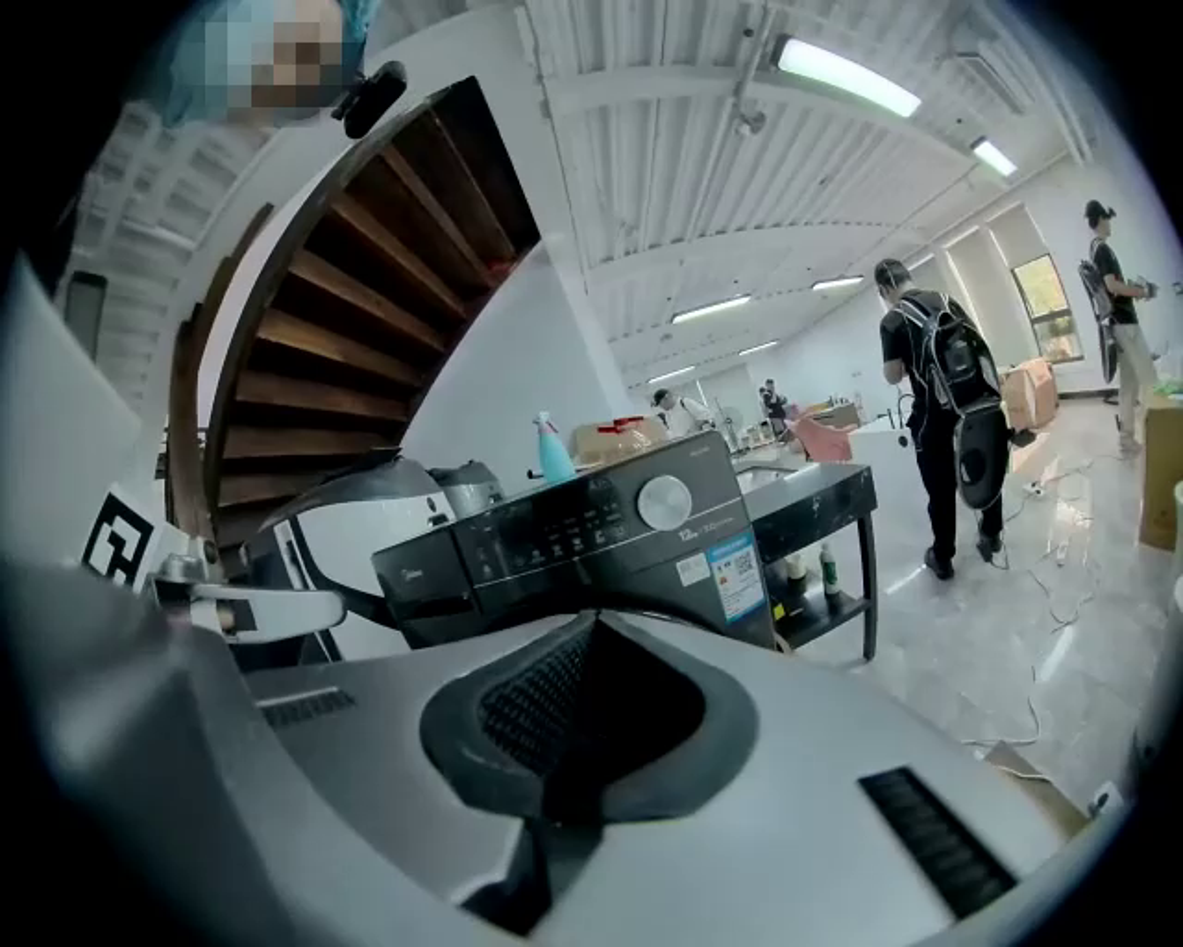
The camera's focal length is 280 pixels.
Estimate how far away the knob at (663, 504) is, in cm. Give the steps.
Physical span: about 6.5 cm
Edge pixels: (646, 522), (685, 483)
Apparent span = sqrt((685 - 646)^2 + (522 - 483)^2) = 55 px
Depth = focal length * physical span / apparent span = 280 * 6.5 / 55 = 33.1 cm
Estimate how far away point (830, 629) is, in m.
0.73
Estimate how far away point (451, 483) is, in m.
1.26
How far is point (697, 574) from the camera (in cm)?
33.2
